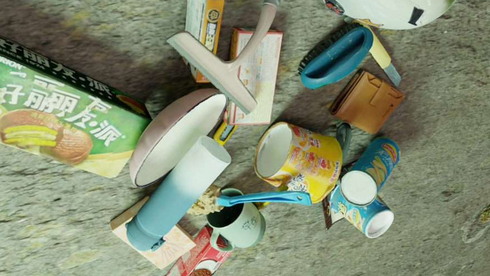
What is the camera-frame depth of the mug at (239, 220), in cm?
97.1
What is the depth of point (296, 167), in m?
0.87
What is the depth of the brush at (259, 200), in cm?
87.4
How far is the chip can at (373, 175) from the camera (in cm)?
99.3
